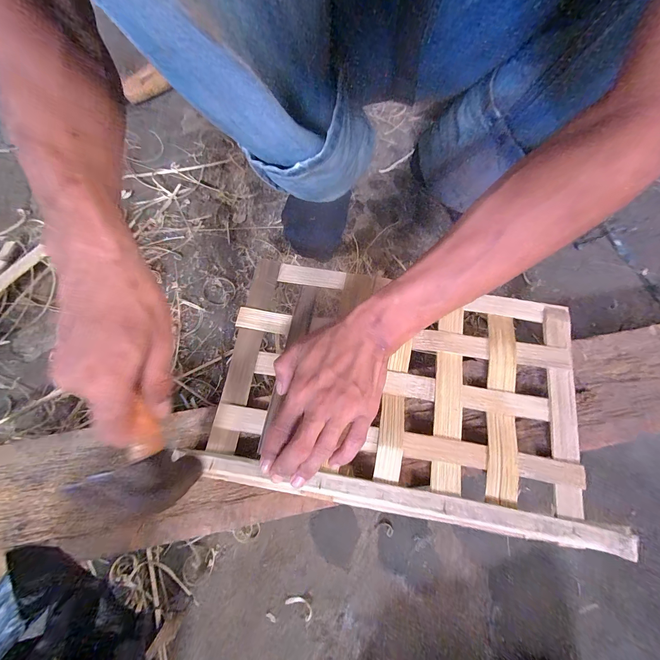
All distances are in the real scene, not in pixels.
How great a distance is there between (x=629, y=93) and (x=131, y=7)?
0.914ft

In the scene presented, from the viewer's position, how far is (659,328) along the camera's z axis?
34.2 centimetres

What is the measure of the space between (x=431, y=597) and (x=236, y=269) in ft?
1.412

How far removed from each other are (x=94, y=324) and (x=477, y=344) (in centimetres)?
33.1

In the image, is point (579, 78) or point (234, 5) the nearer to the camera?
point (234, 5)

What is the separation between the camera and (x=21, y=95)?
7.41 inches

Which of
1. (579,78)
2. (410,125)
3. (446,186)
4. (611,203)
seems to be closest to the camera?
(611,203)

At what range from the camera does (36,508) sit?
26.6 centimetres

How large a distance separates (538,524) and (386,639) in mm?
176

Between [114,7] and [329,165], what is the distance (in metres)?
0.185

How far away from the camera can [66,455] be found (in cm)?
27.6

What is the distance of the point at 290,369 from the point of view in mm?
273

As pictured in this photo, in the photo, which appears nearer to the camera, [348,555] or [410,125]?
[348,555]

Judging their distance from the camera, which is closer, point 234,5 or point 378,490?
point 234,5

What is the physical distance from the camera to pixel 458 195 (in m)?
0.387

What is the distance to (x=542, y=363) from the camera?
317 mm

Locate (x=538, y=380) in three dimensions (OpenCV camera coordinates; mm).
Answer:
(224, 55, 316)

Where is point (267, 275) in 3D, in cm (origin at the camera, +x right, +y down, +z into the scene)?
(-7.2, -6.3, 33.8)

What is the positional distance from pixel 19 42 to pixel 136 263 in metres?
0.153

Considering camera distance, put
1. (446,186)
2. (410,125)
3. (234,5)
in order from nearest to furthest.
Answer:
(234,5), (446,186), (410,125)

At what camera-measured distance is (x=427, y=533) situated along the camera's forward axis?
305 mm

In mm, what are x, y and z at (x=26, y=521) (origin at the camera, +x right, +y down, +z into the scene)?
(-270, 171, 263)

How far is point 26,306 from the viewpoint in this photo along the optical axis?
37.0 cm
